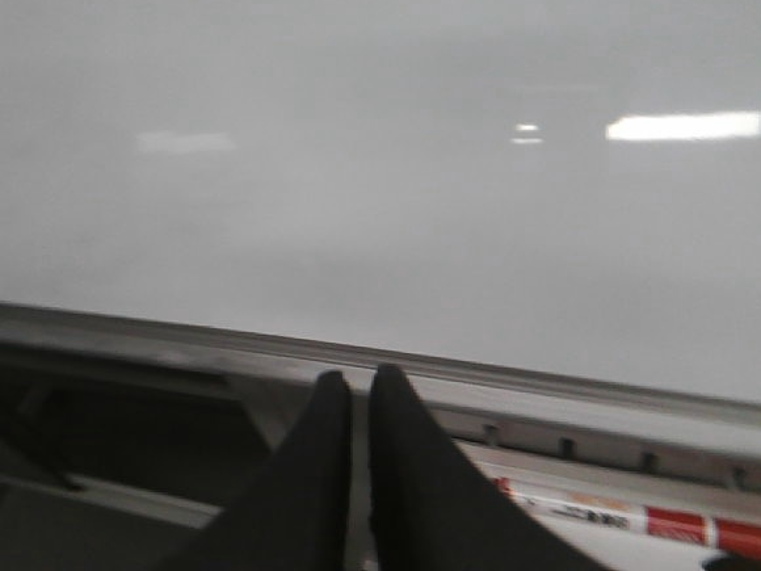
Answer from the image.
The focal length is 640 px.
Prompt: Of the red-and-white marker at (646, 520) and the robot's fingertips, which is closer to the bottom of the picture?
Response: the red-and-white marker at (646, 520)

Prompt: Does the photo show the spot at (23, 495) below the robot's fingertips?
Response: yes

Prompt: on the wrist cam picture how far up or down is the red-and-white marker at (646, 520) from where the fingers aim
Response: 0.193 m down

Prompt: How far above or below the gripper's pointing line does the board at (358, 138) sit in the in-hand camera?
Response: 0.023 m up

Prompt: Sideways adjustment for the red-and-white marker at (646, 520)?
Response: 0.155 m to the right

